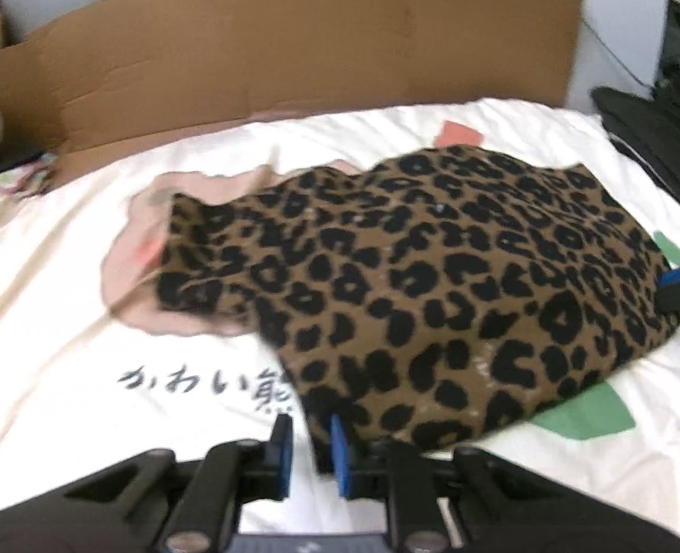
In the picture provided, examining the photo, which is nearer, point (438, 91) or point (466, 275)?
point (466, 275)

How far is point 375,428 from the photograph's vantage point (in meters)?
0.18

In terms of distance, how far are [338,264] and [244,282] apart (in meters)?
0.06

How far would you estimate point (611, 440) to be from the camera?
0.17m

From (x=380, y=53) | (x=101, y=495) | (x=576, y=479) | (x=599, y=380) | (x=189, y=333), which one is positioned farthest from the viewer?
(x=380, y=53)

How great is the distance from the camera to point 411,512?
0.213 ft

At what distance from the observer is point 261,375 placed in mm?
211

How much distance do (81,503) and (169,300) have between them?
0.20 metres

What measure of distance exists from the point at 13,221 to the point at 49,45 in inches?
11.42

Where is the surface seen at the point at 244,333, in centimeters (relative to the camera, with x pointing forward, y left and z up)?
(23.2, 5.5, -3.3)

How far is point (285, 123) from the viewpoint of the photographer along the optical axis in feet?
1.44

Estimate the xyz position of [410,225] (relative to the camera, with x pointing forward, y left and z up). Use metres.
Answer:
(0.233, -0.041, 0.030)

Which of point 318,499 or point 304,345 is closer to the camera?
point 318,499

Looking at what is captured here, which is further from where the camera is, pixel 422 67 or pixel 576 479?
pixel 422 67

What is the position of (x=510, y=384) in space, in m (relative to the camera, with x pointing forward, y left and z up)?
(0.185, -0.085, -0.051)

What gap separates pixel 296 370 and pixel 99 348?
0.443ft

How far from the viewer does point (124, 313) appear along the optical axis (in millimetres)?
245

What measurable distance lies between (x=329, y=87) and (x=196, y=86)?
182 millimetres

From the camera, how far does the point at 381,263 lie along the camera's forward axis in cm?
22.1

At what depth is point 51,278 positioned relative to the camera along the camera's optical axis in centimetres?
27.0

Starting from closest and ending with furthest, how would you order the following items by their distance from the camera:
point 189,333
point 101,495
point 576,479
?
point 101,495
point 576,479
point 189,333

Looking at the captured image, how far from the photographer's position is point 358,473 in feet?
0.33

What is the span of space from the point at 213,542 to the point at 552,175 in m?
0.36
